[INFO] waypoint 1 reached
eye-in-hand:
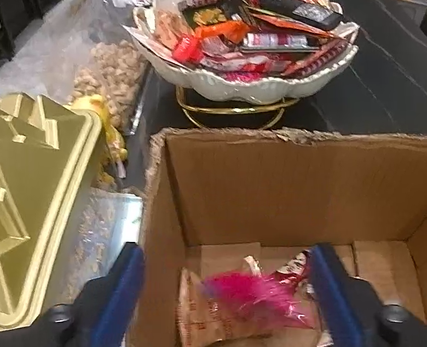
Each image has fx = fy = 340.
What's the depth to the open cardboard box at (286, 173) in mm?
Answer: 218 millimetres
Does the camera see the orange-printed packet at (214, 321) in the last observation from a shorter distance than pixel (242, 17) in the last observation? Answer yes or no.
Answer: yes
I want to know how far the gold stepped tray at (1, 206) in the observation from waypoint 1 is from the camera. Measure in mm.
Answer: 185 millimetres
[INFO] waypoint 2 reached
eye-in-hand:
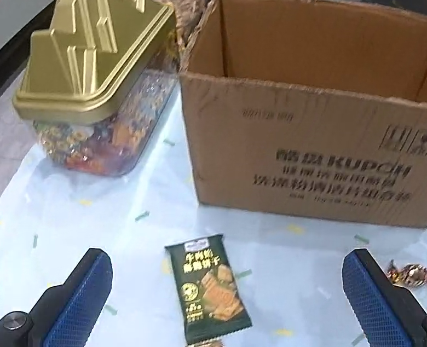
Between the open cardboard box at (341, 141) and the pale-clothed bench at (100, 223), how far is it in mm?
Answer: 231 millimetres
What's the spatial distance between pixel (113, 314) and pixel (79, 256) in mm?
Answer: 68 millimetres
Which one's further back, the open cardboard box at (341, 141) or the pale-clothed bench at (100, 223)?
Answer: the pale-clothed bench
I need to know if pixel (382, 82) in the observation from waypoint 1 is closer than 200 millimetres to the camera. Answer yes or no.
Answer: no
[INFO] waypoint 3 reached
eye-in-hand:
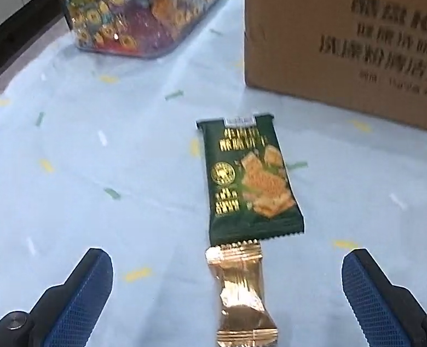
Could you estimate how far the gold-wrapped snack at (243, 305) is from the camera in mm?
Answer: 154 millimetres
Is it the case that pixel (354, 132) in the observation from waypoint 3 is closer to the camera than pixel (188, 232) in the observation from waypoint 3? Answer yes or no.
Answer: no
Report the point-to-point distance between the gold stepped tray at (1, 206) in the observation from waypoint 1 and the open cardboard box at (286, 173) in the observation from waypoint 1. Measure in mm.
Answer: 188 millimetres
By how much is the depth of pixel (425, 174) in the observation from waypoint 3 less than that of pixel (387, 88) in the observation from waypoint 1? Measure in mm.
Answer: 276 millimetres
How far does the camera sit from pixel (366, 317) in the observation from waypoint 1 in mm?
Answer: 75 millimetres
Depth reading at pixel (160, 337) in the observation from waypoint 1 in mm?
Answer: 176 millimetres
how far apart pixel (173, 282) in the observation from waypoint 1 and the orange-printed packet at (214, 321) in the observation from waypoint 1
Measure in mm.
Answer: 44 millimetres
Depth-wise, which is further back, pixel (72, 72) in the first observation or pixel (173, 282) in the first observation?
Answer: pixel (72, 72) in the first observation
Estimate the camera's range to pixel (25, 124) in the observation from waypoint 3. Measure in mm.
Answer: 253 millimetres
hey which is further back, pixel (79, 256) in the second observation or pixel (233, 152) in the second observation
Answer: pixel (79, 256) in the second observation
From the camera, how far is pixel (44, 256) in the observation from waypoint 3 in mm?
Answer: 183 millimetres
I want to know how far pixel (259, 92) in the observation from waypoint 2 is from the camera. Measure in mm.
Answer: 195 millimetres
